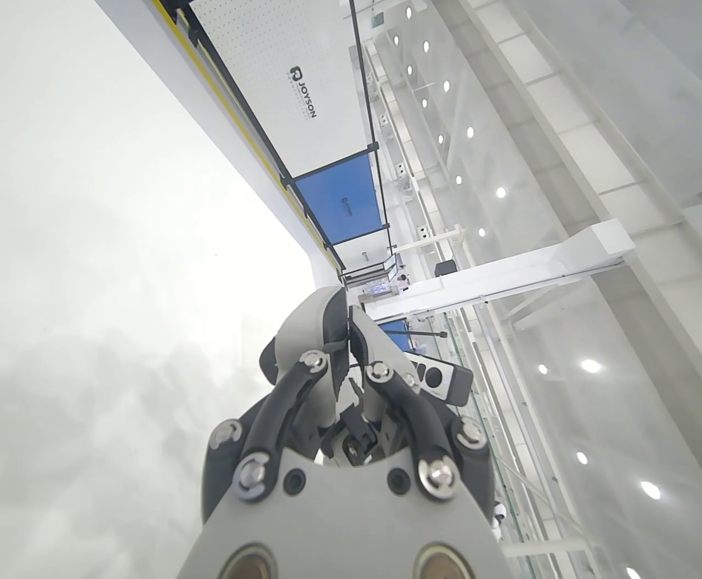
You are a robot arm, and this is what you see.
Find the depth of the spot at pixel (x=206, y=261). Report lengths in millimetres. 327 mm
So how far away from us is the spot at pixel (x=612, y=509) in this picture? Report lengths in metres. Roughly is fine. 2.75 m
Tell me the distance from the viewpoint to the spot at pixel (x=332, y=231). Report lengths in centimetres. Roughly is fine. 324 cm
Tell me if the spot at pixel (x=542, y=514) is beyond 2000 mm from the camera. yes
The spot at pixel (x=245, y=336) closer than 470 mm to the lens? yes
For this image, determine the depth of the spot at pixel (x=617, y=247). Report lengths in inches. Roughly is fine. 82 in
